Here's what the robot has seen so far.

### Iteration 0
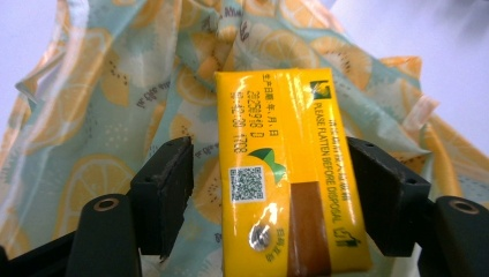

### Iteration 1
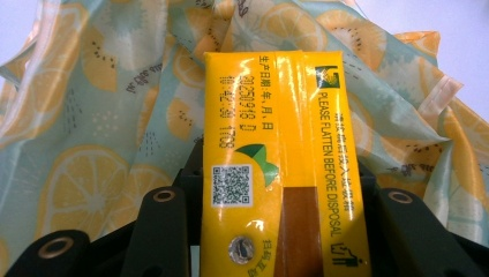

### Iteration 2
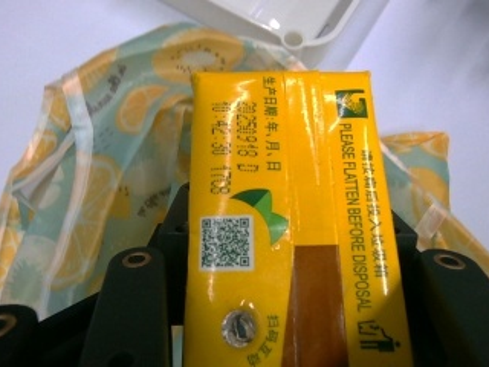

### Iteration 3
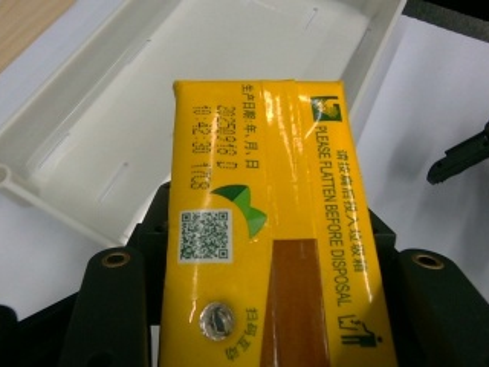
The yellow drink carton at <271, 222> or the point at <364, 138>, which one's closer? The yellow drink carton at <271, 222>
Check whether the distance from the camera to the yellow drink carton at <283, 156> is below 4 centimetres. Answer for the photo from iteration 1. No
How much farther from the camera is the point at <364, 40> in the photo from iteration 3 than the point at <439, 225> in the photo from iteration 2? 16.4 centimetres
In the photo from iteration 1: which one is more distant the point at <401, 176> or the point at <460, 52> The point at <460, 52>
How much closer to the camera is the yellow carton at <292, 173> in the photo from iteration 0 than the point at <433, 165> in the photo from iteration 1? 2.8 centimetres
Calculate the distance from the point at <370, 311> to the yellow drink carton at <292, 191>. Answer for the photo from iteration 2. Approx. 2.8 centimetres
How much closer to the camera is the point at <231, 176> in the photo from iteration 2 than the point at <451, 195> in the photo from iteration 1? 2.3 centimetres
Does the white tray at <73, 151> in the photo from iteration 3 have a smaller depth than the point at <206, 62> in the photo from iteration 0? No
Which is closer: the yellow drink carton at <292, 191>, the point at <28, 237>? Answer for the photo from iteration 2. The yellow drink carton at <292, 191>
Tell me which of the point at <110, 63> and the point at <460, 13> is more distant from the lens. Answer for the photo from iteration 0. The point at <460, 13>
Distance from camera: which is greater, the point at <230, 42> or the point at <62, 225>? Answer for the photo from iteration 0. The point at <230, 42>
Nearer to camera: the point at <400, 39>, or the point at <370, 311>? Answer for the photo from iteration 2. The point at <370, 311>
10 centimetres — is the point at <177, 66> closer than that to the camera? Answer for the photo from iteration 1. No
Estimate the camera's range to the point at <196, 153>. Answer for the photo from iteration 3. Approx. 7.6 centimetres
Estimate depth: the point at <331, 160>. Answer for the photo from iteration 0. Approx. 7.3 centimetres
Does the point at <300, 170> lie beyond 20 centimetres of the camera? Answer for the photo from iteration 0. No
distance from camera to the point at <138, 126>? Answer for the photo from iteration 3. Approx. 26.3 centimetres
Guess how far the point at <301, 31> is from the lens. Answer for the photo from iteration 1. Approx. 11.5 centimetres
